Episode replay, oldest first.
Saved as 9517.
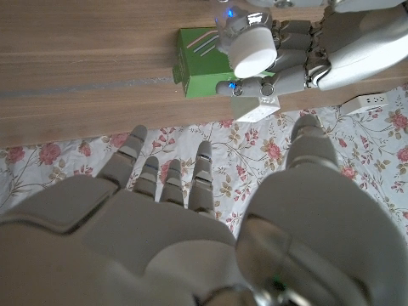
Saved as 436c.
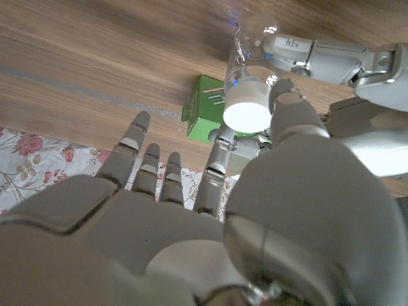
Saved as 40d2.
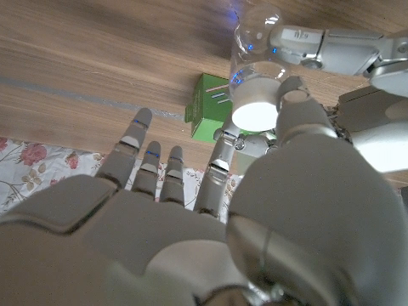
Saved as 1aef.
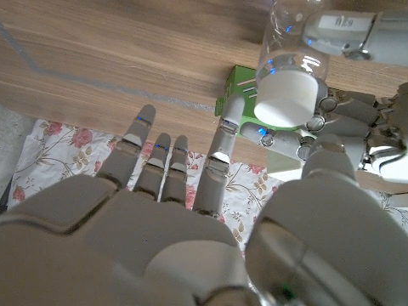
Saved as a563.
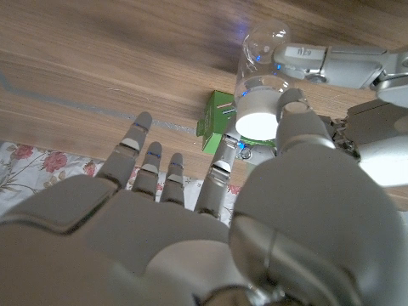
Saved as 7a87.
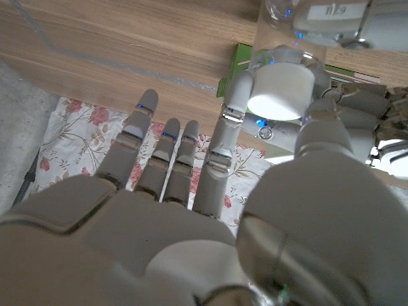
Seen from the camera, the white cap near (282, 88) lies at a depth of 12 centimetres.
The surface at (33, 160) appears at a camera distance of 58 centimetres.
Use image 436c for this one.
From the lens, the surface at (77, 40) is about 25 centimetres away.
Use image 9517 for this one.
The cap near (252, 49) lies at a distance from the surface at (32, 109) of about 44 centimetres.
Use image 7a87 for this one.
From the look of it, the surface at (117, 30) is 29 centimetres from the camera.
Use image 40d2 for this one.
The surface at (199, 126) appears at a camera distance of 27 centimetres.
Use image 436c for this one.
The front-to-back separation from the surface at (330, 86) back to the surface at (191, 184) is 33 centimetres.
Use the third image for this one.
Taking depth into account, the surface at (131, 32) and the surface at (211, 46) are 10 centimetres apart.
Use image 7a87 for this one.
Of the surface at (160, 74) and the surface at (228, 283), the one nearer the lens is the surface at (228, 283).
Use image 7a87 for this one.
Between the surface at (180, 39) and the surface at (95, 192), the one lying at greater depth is the surface at (180, 39).
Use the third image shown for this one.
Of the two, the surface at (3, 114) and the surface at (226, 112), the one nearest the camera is the surface at (226, 112).
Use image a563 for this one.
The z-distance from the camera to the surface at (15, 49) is 26 centimetres.
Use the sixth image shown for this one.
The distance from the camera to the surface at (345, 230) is 5 centimetres.
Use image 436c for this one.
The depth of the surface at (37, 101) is 37 centimetres.
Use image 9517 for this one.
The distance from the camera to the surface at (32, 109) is 37 centimetres.
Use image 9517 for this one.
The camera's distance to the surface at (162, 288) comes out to 5 centimetres.
